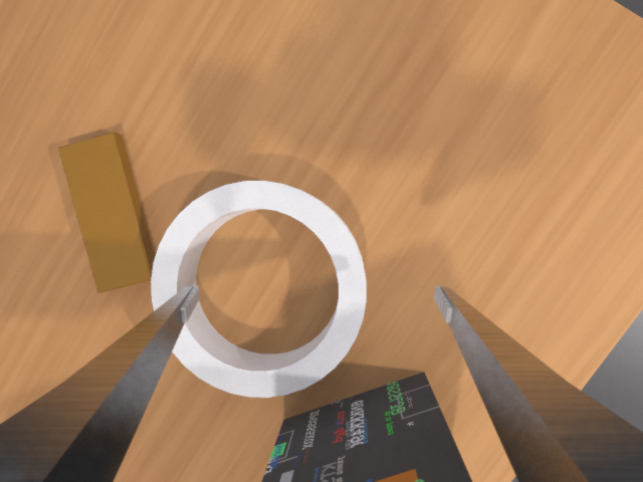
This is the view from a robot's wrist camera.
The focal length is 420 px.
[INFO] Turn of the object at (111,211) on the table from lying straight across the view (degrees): 76°
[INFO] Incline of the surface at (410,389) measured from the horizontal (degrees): 90°
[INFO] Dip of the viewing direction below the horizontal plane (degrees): 84°
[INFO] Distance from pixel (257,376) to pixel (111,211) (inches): 4.3 in
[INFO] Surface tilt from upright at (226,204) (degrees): 90°
